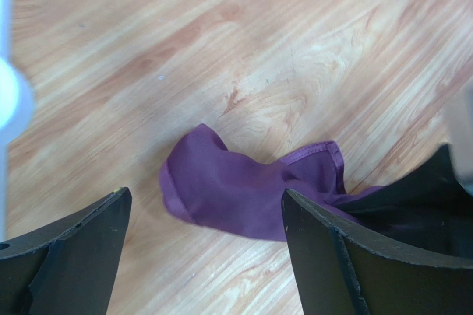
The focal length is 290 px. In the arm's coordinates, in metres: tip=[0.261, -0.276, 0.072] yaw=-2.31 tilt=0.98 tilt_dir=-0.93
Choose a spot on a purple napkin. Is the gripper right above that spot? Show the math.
Purple napkin: pixel (222, 188)
Spot straight below the gripper: (187, 192)
Offset right in the picture ≈ 0.021 m
Offset up in the picture ≈ 0.003 m
Picture right, in the arm's axes = (cos(yaw), sin(yaw)) = (cos(-2.31), sin(-2.31)) = (-0.674, -0.739)
Picture up, in the arm's axes = (-sin(yaw), cos(yaw)) = (0.739, -0.674)
Move = offset right × picture right + offset up × picture up = 0.021 × (-0.674, -0.739) + 0.003 × (0.739, -0.674) = (-0.012, -0.018) m
Target = tip + move = (0.261, -0.276) + (-0.012, -0.018) = (0.249, -0.294) m
Distance to move = √((-0.012)² + (-0.018)²) = 0.022 m
Lined up (within 0.02 m)? 0.022 ≥ 0.02, so no
